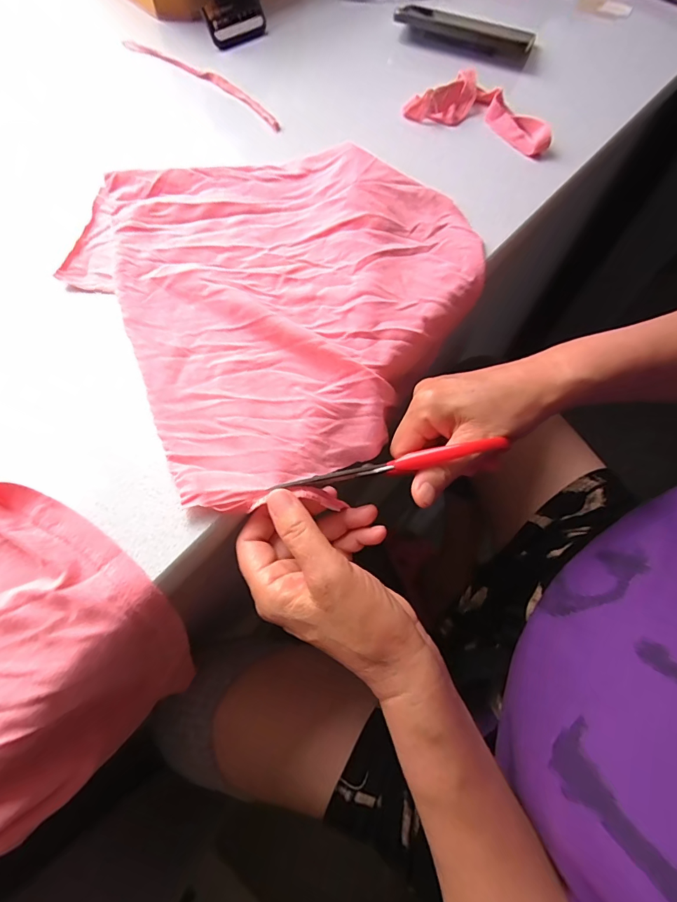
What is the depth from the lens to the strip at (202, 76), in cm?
46.6
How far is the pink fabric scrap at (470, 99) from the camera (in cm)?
44.1
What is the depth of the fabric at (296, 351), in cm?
33.7
